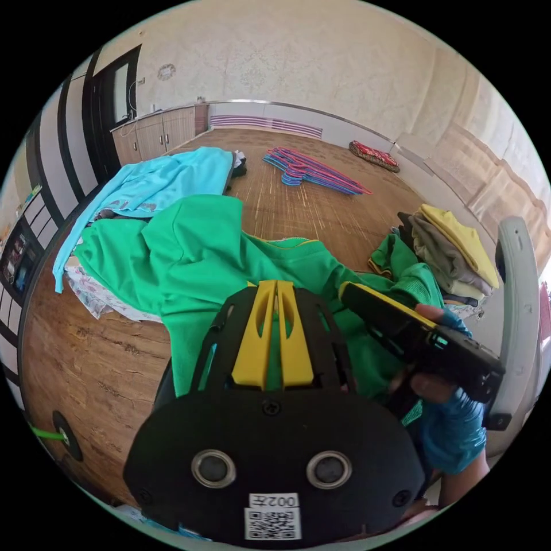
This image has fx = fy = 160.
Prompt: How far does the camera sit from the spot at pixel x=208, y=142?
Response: 100.2 cm

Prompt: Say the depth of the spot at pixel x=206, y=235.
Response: 23.9 cm

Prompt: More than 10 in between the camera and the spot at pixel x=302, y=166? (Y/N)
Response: Y

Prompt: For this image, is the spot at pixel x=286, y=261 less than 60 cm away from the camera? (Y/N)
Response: Y

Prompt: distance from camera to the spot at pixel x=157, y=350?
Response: 23.2 cm

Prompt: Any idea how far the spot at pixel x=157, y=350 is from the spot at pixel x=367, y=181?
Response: 137.7 cm

